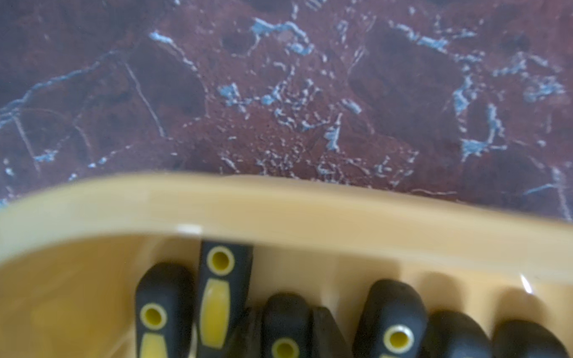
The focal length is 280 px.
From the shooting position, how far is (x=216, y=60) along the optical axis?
9.0 cm

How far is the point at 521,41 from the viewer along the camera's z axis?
0.085m

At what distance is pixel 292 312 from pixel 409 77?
0.078m

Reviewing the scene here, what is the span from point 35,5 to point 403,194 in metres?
0.136

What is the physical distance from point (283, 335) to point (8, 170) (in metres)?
0.109

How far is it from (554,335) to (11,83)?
197 mm

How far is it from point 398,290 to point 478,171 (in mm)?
45

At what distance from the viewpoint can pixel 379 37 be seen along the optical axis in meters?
0.087

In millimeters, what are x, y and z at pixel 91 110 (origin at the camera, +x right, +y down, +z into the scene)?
(-67, -22, 95)

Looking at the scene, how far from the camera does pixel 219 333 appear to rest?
0.294ft

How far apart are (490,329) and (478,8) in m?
0.099

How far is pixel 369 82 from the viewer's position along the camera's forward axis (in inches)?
3.52

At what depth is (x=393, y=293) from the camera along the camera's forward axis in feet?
0.285

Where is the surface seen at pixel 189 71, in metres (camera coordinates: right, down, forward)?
(-0.032, -0.033, 0.091)

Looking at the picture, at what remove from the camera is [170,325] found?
8.9 centimetres

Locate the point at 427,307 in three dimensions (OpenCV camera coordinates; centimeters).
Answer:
(4.8, 4.0, 9.9)

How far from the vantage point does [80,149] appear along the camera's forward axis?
3.84 inches

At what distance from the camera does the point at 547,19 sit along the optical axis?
8.4cm
